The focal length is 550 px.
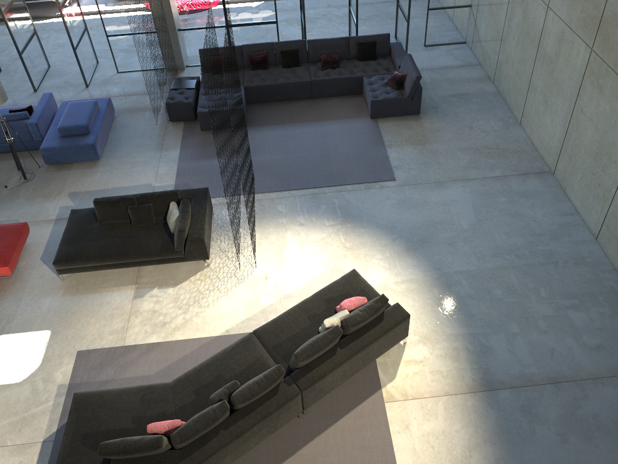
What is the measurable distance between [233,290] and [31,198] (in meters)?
4.06

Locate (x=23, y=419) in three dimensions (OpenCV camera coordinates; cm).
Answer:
(-320, 207, 656)

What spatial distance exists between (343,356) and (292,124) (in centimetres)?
515

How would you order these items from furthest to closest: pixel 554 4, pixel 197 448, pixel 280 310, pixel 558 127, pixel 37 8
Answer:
1. pixel 37 8
2. pixel 558 127
3. pixel 554 4
4. pixel 280 310
5. pixel 197 448

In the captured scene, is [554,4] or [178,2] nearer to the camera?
[554,4]

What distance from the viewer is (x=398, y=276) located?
764 cm

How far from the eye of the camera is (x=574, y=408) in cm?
632

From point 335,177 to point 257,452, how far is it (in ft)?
14.4

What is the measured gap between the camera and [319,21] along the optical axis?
42.8ft

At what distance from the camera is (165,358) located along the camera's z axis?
6.98m

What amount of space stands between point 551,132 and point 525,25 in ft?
6.32

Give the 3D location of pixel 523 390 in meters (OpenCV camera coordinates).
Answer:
(2.41, 1.75, 6.49)

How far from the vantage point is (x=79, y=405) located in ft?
20.3

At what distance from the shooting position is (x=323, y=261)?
7.89m

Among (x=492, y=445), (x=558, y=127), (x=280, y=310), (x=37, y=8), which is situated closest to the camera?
(x=492, y=445)

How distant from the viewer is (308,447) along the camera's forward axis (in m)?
6.19

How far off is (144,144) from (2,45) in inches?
239

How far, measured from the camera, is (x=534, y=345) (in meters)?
6.85

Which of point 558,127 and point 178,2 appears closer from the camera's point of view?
point 558,127

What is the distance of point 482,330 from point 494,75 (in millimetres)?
5813

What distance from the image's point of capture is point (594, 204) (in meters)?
7.78

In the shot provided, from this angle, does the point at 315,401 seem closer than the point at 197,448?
No

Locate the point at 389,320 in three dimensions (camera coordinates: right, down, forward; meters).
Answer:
(0.92, 1.00, 6.51)
